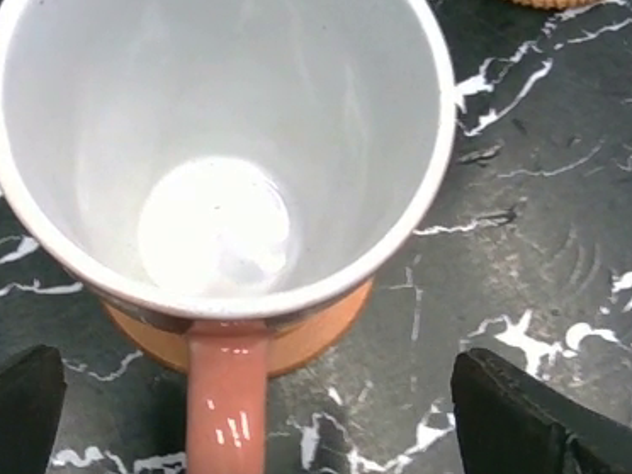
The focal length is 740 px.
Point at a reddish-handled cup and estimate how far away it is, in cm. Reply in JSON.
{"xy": [216, 116], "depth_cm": 19.1}
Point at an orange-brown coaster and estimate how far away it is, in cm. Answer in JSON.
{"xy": [327, 342], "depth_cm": 22.3}
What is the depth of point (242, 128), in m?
0.196
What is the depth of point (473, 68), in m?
0.256
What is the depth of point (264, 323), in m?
0.129
